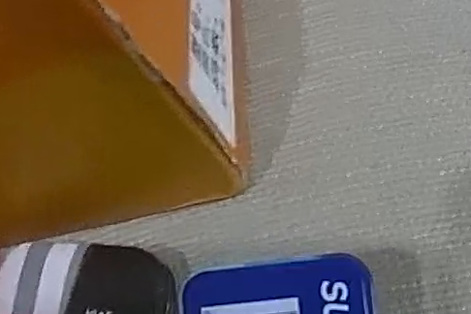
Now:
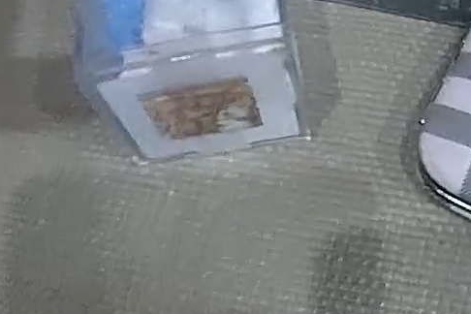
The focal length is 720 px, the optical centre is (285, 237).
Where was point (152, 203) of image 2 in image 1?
out of view
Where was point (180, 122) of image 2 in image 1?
out of view
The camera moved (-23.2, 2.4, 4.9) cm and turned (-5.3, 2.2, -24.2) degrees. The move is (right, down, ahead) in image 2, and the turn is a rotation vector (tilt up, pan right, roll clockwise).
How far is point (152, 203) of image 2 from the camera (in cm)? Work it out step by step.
In image 1: out of view, so can't triangulate
Depth ≈ 17.8 cm
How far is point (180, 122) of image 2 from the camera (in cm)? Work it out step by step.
In image 1: out of view, so can't triangulate
Depth ≈ 16.8 cm
